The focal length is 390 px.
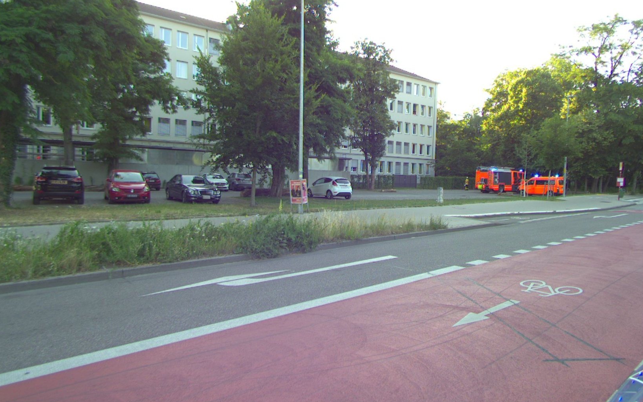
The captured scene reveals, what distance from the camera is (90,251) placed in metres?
6.74

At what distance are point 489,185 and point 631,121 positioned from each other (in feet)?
54.3

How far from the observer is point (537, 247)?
30.3 feet

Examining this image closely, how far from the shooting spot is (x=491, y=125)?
237 ft

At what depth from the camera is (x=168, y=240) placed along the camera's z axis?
735cm

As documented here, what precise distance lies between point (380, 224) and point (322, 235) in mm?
2471

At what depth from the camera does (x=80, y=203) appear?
1761 cm

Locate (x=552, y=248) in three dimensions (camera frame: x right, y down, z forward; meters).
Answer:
(5.37, 1.05, 9.03)

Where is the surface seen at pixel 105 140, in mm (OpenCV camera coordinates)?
(-15887, -4278, 28856)

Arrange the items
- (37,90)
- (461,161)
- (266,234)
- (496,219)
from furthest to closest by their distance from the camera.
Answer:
(461,161) → (496,219) → (37,90) → (266,234)

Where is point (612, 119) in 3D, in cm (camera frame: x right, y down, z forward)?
(3444, -926, 4528)

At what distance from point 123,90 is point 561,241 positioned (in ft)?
104

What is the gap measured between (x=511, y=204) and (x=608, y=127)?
3497 cm

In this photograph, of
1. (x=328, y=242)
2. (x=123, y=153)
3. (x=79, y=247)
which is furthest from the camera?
(x=123, y=153)

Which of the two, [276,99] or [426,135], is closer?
[276,99]

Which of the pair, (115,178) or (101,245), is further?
(115,178)

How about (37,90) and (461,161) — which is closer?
(37,90)

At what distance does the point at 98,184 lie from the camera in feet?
90.5

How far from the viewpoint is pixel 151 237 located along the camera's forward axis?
286 inches

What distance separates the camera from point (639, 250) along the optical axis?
8800mm

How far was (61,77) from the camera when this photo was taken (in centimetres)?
1278

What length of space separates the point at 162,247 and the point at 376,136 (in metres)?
39.2

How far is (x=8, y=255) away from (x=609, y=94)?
180 ft
